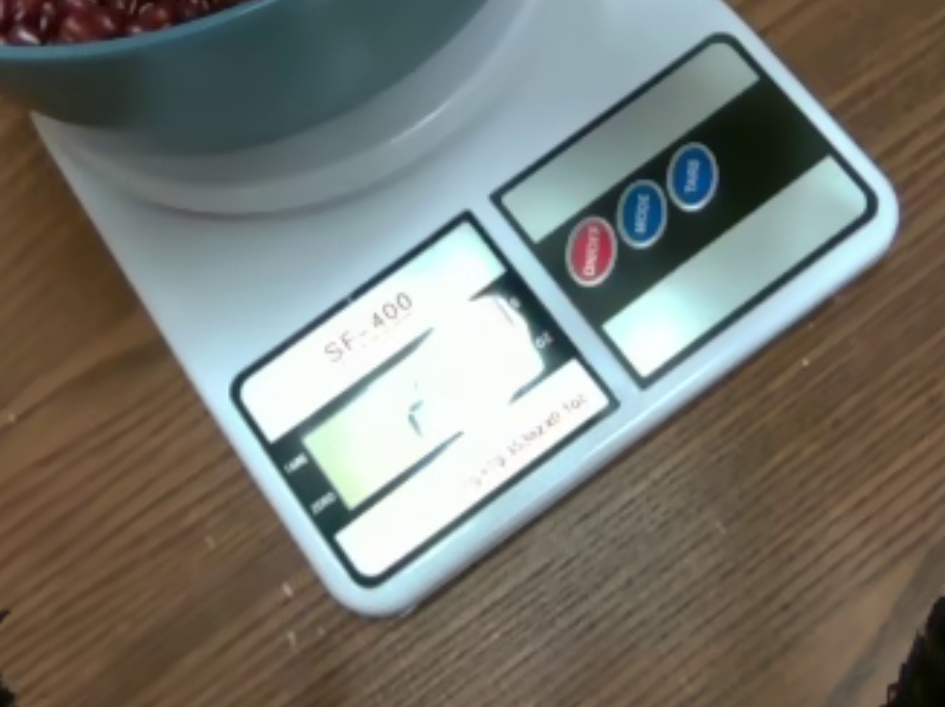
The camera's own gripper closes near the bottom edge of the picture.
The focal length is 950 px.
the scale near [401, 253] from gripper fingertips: 13.1 centimetres
